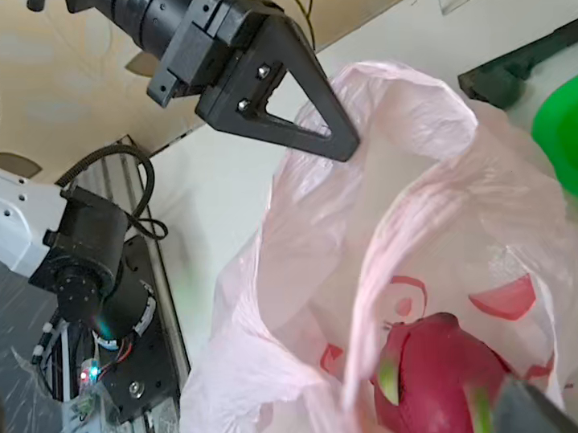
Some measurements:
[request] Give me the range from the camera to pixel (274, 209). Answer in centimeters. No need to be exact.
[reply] ~29 centimeters
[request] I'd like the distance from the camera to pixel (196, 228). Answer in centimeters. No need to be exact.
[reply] ~64 centimeters
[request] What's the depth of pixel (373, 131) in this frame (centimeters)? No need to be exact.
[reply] ~30 centimeters
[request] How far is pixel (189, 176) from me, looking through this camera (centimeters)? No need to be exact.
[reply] ~70 centimeters
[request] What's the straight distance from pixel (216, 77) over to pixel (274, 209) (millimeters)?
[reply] ~74 millimeters
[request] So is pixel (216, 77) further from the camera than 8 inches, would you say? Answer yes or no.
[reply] yes
